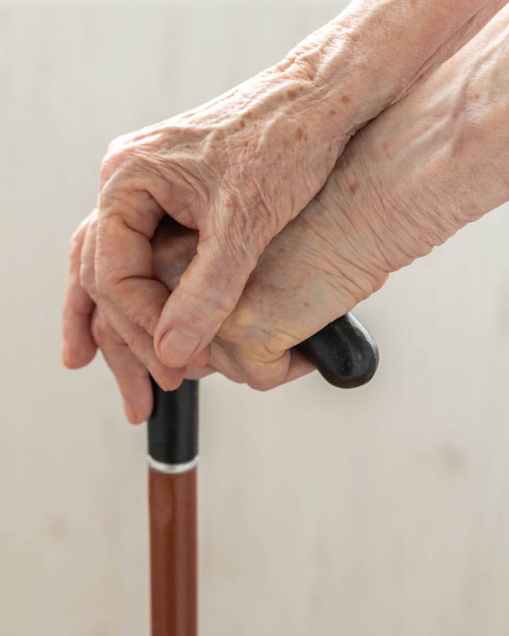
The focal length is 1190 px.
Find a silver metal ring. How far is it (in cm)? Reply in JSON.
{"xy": [172, 466], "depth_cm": 51.7}
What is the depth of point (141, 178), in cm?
45.0
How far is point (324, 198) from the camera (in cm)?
45.6
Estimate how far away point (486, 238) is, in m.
0.67
